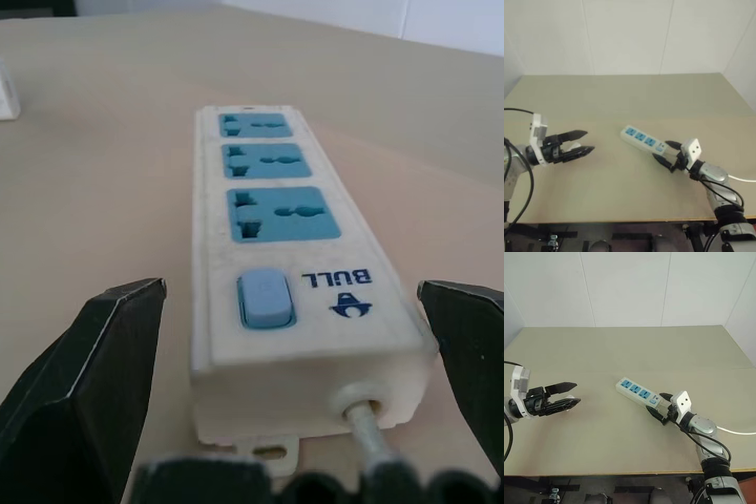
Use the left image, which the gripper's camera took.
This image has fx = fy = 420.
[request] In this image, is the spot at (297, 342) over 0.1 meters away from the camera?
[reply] no
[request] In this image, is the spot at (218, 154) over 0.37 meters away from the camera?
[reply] no
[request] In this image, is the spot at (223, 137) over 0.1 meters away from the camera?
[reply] yes
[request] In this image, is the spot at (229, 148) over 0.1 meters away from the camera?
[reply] yes
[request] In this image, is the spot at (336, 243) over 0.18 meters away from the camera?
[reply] no
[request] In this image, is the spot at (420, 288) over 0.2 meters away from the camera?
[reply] no
